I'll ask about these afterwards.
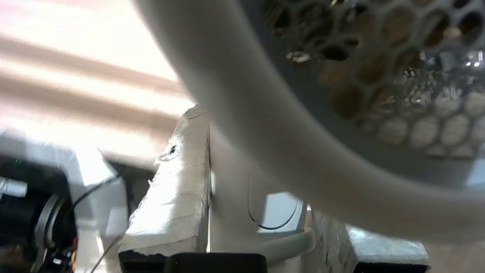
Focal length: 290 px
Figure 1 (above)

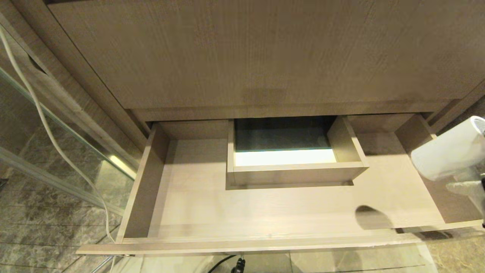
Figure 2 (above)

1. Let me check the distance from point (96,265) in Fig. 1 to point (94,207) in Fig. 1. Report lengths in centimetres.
12.3cm.
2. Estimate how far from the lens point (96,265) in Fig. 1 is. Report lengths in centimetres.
52.2cm.
